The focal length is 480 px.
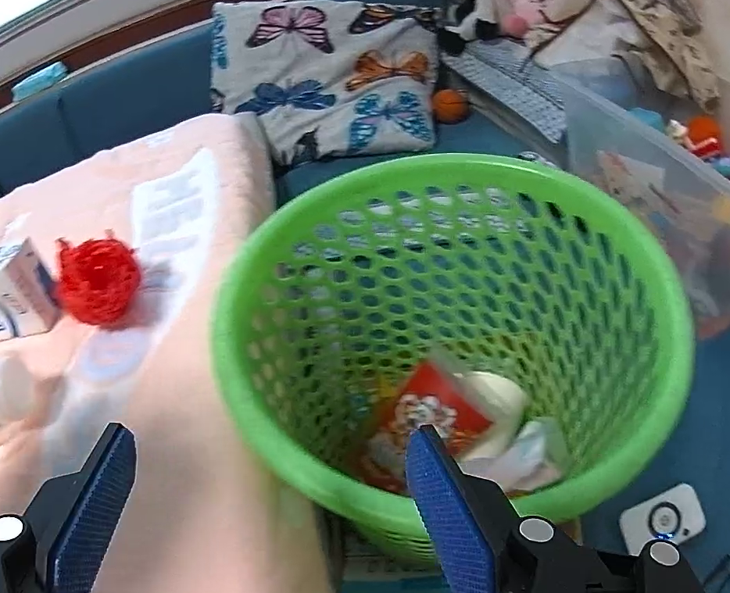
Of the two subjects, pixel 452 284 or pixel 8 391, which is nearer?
pixel 8 391

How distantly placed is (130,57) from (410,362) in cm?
118.8

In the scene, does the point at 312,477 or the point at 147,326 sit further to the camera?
the point at 147,326

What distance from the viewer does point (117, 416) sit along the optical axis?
23.5 cm

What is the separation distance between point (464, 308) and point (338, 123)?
787 millimetres

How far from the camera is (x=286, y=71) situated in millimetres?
1091

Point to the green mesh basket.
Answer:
(454,195)

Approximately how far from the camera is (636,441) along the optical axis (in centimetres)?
17.3

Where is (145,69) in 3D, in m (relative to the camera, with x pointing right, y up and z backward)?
(-0.576, 0.637, -1.122)

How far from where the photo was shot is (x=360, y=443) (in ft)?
1.28

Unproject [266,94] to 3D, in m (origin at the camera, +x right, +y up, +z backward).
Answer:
(-0.227, 0.505, -1.105)

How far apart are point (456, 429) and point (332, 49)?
104.0 cm

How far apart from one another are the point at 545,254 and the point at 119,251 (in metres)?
0.31

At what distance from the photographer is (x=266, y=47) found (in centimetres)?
107.2

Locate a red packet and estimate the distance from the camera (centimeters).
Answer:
(438, 405), 34.5 centimeters

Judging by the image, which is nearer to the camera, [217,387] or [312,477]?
[312,477]

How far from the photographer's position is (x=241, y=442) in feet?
0.70

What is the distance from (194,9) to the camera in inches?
50.89

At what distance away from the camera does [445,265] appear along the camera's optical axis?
15.56 inches
